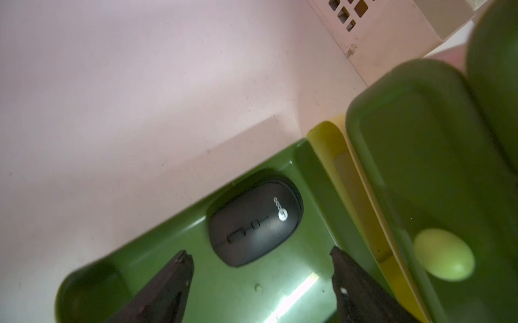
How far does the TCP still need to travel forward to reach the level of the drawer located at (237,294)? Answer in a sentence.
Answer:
Looking down the gripper's axis, the fingertips are behind the drawer located at (237,294) by 1.6 inches.
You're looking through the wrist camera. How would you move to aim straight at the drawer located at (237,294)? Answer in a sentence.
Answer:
Relative to where the gripper currently aims, the drawer located at (237,294) lies 0.8 inches left and 4.0 inches down.
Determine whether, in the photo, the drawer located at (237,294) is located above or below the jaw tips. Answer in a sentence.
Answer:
In the photo, the drawer located at (237,294) is below the jaw tips.
